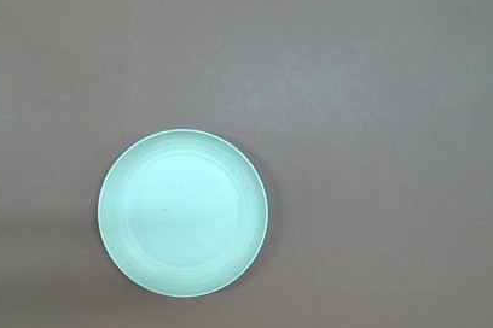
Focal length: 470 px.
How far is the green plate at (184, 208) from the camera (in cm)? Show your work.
Physical size: about 22.5 cm
Opposite edges: (98, 212), (267, 212)
Size in pixels = 267 - 98 = 169 px
Depth = focal length * physical size / size in pixels = 470 * 22.5 / 169 = 62.6 cm
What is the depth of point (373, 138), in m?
0.629
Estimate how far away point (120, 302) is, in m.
0.658
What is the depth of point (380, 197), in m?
0.640
